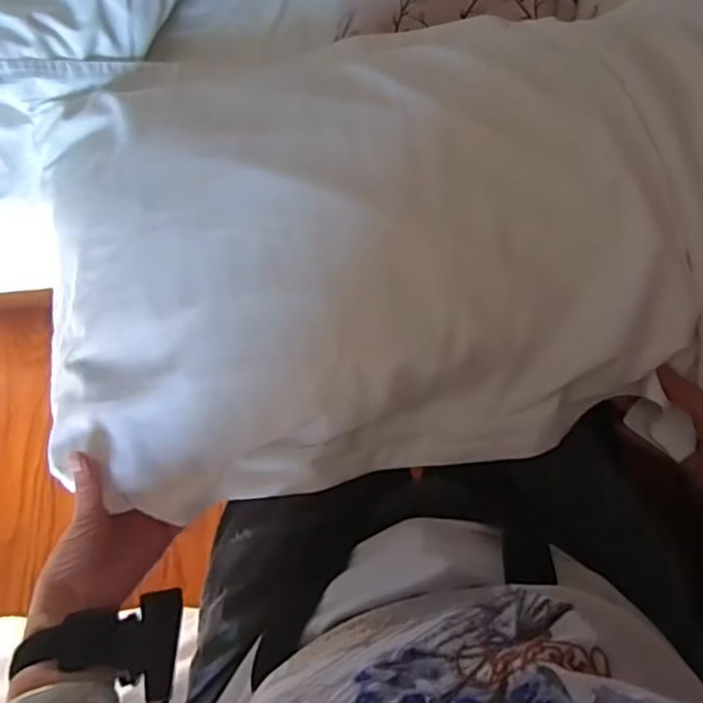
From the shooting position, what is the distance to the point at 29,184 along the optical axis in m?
0.65

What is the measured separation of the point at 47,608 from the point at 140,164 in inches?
13.59

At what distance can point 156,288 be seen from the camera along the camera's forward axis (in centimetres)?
49.7

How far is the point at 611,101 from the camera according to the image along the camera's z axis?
0.46 meters

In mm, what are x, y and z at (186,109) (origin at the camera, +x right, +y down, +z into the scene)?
(-151, -227, 538)

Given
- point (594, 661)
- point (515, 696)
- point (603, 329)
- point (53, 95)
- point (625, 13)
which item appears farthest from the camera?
point (53, 95)

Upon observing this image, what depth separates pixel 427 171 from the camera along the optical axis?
46.5cm

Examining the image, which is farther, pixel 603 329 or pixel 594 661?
pixel 603 329

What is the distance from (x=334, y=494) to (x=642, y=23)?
1.704ft

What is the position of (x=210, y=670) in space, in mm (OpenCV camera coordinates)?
(-96, 221, 486)

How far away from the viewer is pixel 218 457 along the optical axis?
526 mm

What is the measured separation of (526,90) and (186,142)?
30.4cm

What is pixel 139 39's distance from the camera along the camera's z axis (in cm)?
61.9

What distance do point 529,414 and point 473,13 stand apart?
0.47m

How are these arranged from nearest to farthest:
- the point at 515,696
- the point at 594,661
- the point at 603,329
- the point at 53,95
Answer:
1. the point at 515,696
2. the point at 594,661
3. the point at 603,329
4. the point at 53,95

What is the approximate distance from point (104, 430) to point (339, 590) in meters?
0.23

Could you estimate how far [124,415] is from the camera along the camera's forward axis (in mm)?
497

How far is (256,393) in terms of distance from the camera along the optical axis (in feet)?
1.61

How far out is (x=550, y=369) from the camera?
0.46 metres

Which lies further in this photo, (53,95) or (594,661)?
(53,95)

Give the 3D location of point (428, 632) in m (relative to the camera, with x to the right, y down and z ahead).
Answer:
(0.040, 0.132, 0.312)

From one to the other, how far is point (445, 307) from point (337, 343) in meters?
0.09

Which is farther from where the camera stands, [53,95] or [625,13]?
[53,95]
